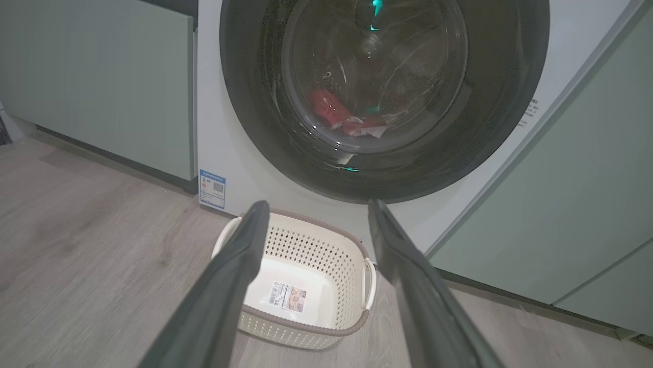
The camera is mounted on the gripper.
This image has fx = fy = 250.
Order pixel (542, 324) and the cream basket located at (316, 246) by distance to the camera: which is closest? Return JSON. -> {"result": "cream basket located at (316, 246)"}
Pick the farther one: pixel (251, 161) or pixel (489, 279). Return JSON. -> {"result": "pixel (489, 279)"}
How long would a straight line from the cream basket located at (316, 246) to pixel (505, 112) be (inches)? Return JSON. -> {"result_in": 18.8}
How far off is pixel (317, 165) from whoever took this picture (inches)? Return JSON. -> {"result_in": 20.5}
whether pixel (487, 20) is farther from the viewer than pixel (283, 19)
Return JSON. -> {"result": false}
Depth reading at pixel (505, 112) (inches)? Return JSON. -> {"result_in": 15.4}
